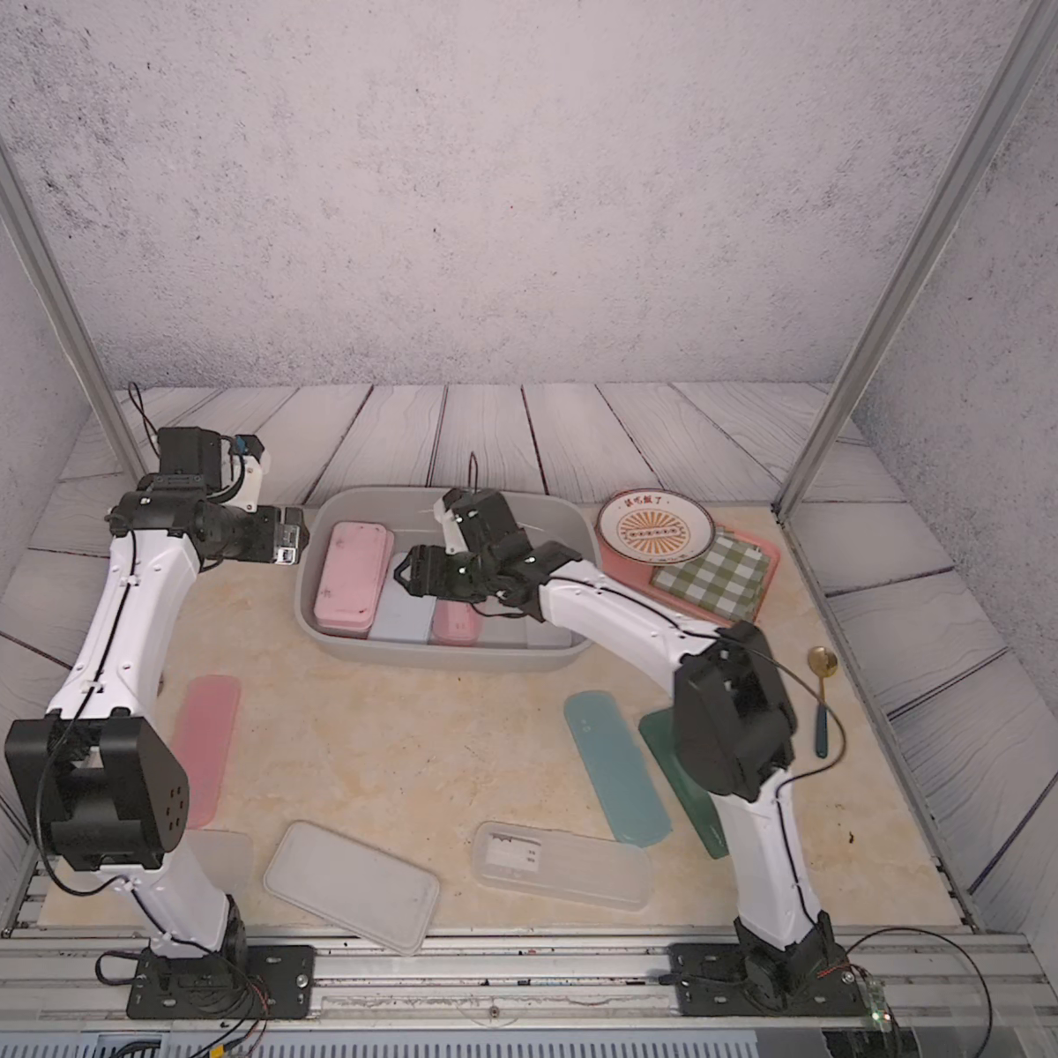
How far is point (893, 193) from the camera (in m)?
0.86
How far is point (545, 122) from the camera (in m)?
0.80
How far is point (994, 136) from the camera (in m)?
0.78
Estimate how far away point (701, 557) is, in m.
1.12
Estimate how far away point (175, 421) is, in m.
1.13
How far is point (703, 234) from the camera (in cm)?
90.3
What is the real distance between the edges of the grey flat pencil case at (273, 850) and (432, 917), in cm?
20.9
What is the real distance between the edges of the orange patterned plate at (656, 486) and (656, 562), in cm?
16.9
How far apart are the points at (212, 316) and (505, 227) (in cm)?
44.4
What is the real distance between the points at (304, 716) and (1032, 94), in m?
1.16
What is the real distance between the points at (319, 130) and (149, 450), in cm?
61.1
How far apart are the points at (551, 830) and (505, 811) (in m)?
0.06
